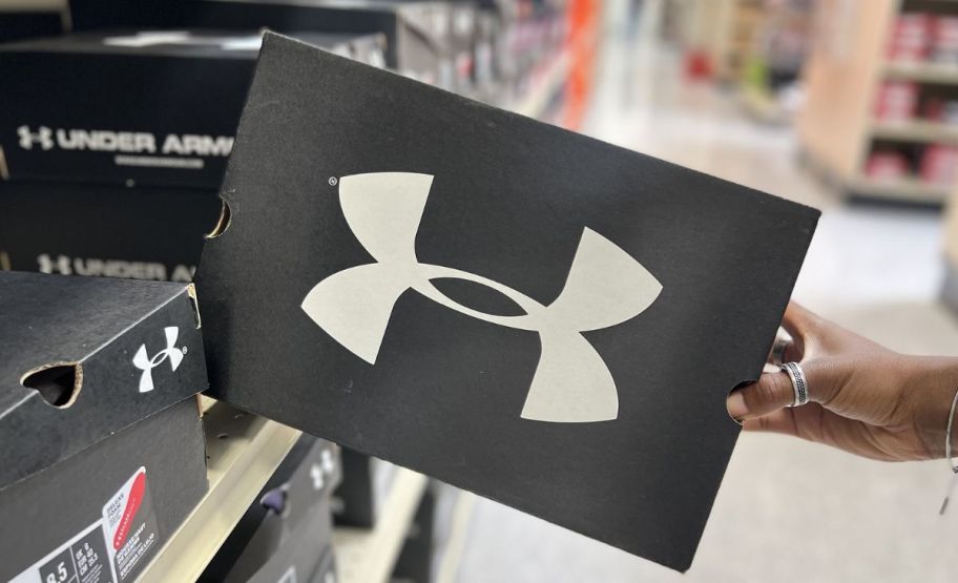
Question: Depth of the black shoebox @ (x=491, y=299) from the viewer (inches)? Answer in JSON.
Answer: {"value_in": 24.6}

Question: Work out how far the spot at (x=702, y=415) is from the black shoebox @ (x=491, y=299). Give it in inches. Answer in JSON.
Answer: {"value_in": 5.4}

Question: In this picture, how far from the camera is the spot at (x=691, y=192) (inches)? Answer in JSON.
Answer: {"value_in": 23.5}

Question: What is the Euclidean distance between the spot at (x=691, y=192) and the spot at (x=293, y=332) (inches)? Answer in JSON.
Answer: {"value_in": 9.5}

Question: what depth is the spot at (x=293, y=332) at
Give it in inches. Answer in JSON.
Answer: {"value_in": 25.1}

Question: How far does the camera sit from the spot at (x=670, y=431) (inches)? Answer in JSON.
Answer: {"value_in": 24.9}

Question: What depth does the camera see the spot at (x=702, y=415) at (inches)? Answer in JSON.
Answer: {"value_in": 24.7}

